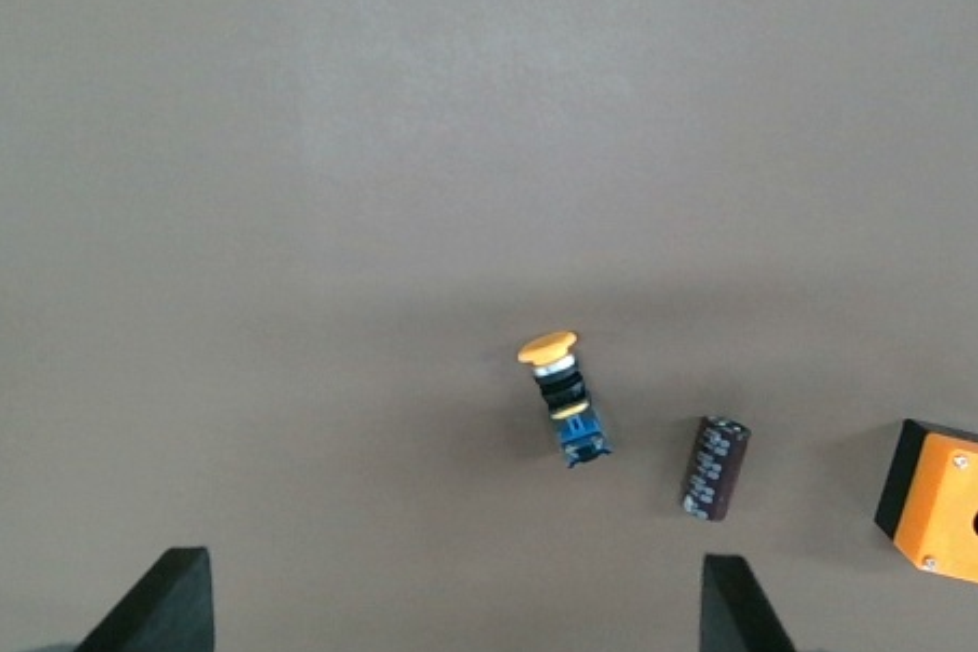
**After a pan to centre the dark cylinder @ (720,465) that stops halfway, on which side of centre does the dark cylinder @ (720,465) remain, right or left?
A. left B. right**
B. right

**Relative to the dark cylinder @ (720,465), does the gripper go away from or toward it when sliding slightly right in the camera's view?
A. away from B. toward**
B. toward

